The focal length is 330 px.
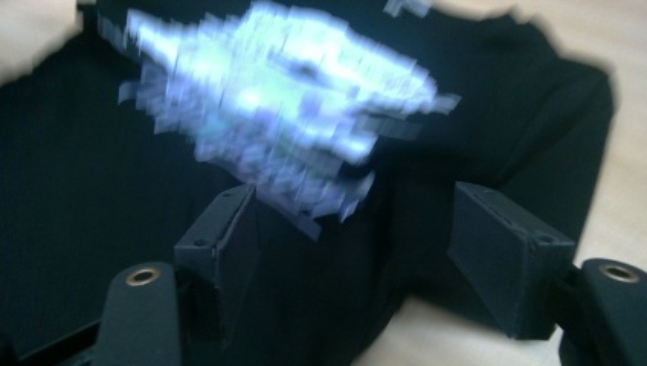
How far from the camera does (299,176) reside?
0.671 ft

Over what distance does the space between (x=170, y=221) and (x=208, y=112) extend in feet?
0.25

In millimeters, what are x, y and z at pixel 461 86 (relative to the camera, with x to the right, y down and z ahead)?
(104, -72, 248)

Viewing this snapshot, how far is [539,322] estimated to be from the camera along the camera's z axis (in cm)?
7.2

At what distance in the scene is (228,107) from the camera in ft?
0.70

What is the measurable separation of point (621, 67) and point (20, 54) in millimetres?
489

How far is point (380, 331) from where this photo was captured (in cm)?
16.2

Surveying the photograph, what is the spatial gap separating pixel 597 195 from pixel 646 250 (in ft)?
0.12

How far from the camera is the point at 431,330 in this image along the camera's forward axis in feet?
0.54

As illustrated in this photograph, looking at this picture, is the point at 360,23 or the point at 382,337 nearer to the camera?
the point at 382,337

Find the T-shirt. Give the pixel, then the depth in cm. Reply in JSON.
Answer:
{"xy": [75, 189], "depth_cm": 20.6}

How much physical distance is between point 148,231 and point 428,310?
0.526ft

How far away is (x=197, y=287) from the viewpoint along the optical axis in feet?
0.23

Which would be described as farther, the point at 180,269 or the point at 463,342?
the point at 463,342

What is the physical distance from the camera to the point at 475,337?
161 mm

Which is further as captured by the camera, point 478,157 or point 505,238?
point 478,157

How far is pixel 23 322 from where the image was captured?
0.17 meters

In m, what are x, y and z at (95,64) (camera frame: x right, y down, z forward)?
(-0.185, -0.096, 0.267)
